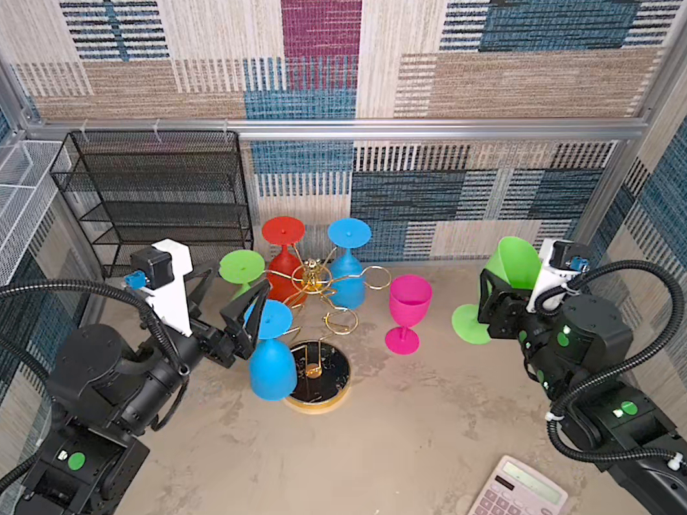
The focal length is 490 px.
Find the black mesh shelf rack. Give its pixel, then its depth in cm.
(124, 191), 109.0 cm
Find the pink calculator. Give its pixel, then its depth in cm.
(514, 495), 85.3 cm
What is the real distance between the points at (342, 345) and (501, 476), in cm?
40.4
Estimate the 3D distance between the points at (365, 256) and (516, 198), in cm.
37.9
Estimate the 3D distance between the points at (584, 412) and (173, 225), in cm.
95.1
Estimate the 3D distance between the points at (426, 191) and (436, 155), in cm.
9.1
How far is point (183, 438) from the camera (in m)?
0.943
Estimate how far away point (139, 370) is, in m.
0.445
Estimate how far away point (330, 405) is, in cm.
99.2
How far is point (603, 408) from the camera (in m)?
0.505
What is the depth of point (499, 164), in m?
1.062
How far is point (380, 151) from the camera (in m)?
1.033
